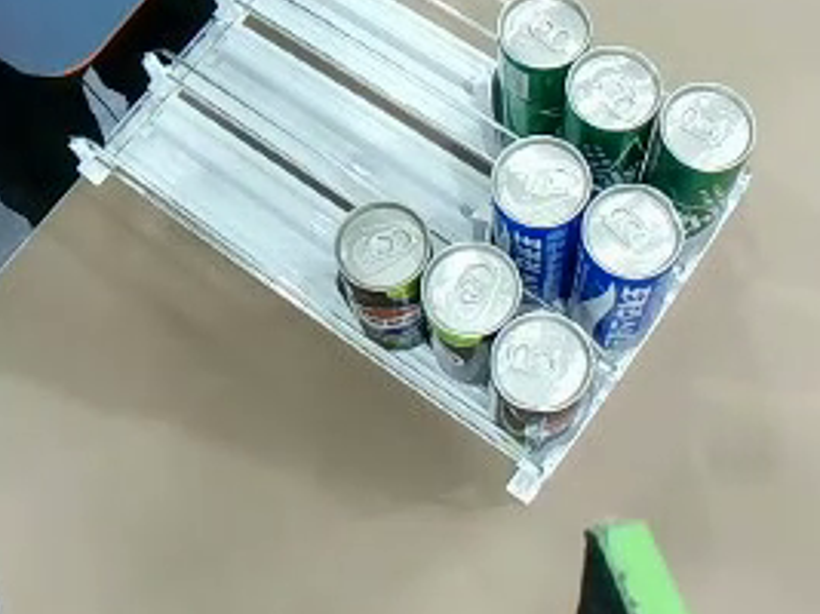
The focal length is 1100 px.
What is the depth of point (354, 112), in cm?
74.2
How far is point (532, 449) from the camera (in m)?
0.624
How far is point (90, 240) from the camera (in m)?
0.744
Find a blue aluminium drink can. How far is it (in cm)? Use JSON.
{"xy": [631, 231], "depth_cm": 53.5}
